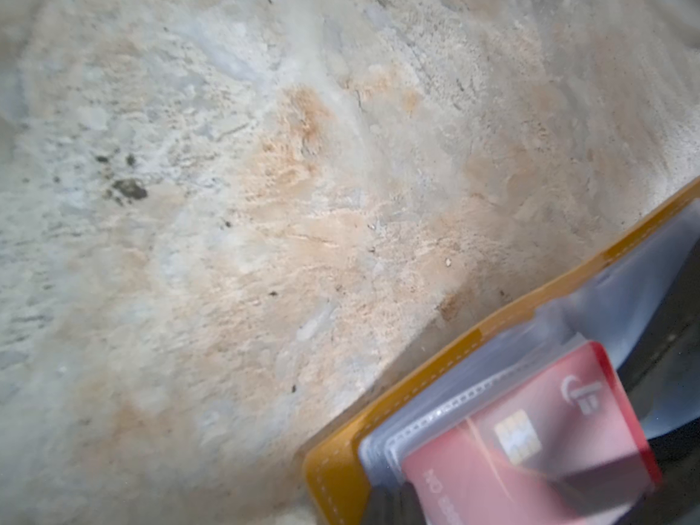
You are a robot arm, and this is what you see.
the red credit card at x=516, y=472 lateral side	Right.
